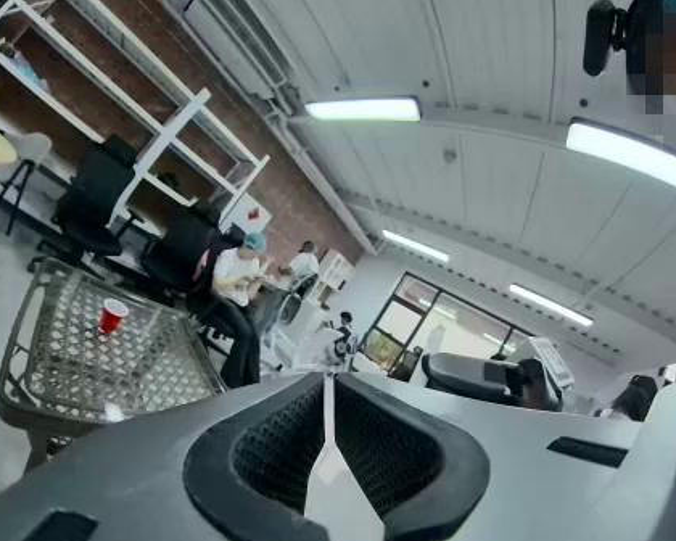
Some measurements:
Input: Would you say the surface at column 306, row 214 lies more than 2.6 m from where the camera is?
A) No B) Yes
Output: B
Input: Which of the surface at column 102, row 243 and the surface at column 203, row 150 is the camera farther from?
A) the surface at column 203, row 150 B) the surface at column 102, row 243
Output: A
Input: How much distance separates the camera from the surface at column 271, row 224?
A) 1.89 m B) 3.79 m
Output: B
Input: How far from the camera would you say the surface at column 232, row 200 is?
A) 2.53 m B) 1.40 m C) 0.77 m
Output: A
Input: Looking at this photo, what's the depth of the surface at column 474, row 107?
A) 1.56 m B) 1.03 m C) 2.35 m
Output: A
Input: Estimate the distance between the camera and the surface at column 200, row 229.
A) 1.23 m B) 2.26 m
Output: B
